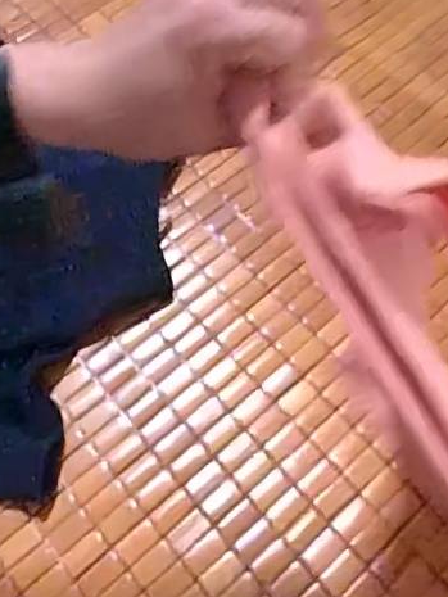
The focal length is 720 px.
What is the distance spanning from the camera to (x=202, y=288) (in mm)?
683

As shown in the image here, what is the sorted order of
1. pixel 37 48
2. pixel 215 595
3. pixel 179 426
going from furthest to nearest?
pixel 179 426
pixel 215 595
pixel 37 48

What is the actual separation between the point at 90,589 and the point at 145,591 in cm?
4.1

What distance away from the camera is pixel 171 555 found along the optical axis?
58.4 cm

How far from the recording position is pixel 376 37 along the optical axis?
81.9cm

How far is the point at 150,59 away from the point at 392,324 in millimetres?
130

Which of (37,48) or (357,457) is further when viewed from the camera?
(357,457)

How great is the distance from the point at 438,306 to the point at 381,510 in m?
0.192

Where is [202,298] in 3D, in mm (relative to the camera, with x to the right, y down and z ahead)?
(-21, -2, 678)

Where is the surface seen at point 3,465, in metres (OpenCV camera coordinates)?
(-0.181, 0.134, 0.603)

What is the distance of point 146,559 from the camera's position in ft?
1.910

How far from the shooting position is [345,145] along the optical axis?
26.0 cm

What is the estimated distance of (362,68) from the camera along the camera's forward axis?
793 millimetres

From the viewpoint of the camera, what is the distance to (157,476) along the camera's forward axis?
611 mm

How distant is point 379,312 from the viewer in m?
0.260

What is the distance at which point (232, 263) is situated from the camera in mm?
694

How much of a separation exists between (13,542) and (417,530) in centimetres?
30.8

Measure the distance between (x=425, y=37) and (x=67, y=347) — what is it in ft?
1.768

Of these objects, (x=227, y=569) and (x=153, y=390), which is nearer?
(x=227, y=569)

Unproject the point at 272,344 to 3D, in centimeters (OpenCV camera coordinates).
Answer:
(4.2, 3.9, 66.7)

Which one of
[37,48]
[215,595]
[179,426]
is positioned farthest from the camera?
[179,426]

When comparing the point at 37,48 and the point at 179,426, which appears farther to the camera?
the point at 179,426

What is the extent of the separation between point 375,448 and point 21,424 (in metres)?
0.293
